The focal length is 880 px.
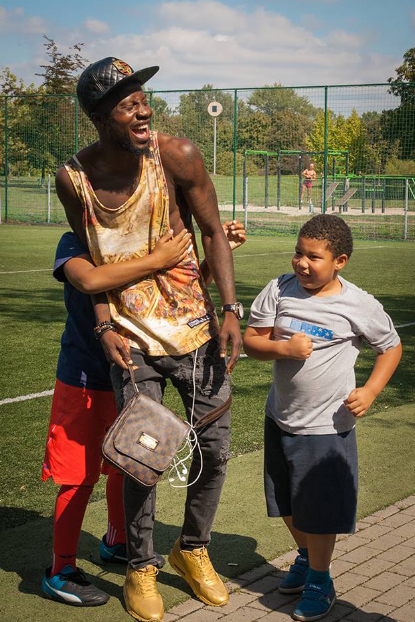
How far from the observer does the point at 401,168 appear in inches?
1085

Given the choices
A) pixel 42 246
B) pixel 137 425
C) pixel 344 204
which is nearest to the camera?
pixel 137 425

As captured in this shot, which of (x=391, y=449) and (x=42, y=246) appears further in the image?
(x=42, y=246)

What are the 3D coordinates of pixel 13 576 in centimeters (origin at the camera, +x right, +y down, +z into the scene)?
(-86, 118, 391)

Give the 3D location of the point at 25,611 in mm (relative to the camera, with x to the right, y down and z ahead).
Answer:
(-733, 1214, 3548)

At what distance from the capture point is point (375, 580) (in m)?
3.88

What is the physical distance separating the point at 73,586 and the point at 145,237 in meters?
1.48

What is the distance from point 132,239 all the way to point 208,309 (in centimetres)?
44

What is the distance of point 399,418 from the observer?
687 centimetres

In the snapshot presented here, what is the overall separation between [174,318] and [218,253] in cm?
38

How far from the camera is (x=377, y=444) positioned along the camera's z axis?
6136 millimetres

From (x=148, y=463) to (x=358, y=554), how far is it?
1413 millimetres

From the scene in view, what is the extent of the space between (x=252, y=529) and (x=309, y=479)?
1.12m

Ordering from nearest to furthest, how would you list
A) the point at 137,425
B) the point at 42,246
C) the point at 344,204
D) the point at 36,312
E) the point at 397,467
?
1. the point at 137,425
2. the point at 397,467
3. the point at 36,312
4. the point at 42,246
5. the point at 344,204

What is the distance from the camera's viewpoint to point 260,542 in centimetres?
435

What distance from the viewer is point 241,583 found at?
152 inches

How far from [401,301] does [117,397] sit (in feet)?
33.7

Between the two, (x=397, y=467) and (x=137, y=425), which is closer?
(x=137, y=425)

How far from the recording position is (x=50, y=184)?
3186 cm

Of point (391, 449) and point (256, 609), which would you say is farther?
point (391, 449)

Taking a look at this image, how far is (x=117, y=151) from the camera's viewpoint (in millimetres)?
3453

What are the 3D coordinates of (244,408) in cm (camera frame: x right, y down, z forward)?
(30, 79, 703)

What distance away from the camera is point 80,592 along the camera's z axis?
11.9ft
